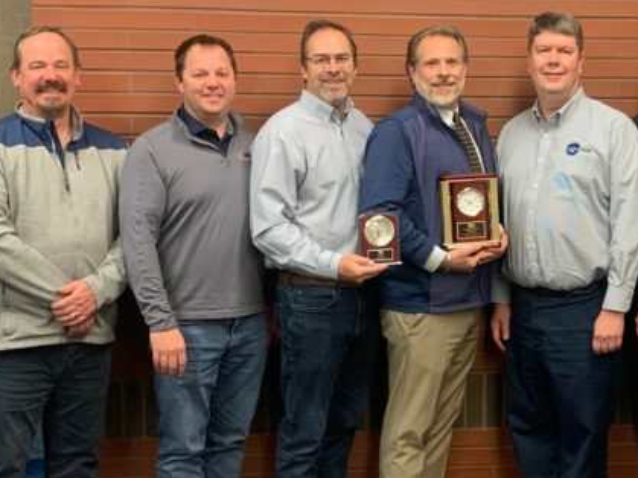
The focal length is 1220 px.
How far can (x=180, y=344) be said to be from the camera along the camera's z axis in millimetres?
4212

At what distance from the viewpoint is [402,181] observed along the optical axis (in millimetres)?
4211

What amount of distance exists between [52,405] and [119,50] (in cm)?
134

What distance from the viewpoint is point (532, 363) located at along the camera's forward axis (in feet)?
14.5

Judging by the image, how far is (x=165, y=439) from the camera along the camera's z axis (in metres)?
4.36

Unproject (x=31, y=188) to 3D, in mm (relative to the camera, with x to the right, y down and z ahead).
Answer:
(-934, -168, 4193)

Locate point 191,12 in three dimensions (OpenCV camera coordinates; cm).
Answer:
(-48, -86, 475)

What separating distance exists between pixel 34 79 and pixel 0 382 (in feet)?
3.30

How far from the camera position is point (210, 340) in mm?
4293

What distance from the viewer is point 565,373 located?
4.32 m

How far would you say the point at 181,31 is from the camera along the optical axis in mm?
4750

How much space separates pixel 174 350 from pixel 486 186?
47.1 inches

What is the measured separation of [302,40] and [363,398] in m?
1.34

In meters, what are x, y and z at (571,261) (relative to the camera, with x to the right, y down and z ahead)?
(0.89, 0.08, 4.23)

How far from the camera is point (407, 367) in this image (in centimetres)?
437

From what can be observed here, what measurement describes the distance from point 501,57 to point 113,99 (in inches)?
58.8

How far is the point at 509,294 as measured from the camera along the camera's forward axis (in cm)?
455

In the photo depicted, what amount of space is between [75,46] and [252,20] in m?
0.66
